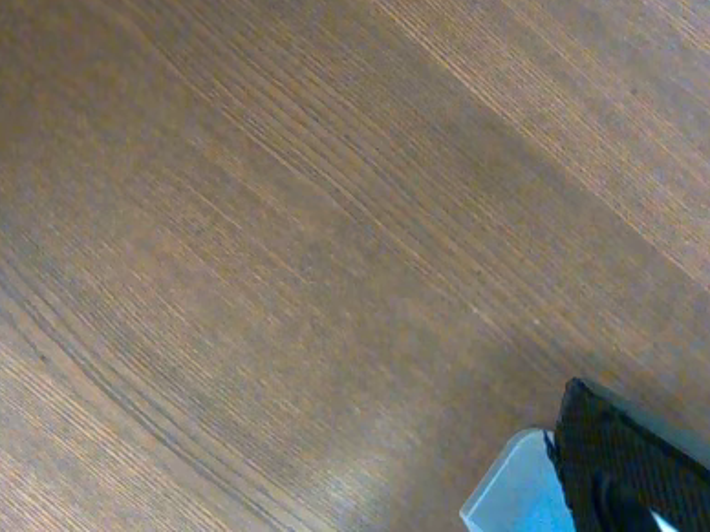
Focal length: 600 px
The horizontal and vertical correction to target the container at (513, 492) is 13.4 cm to the right and 21.9 cm down.
In the pointing direction, the distance still to close between the jaws and the container at (513, 492) is 15.6 cm.
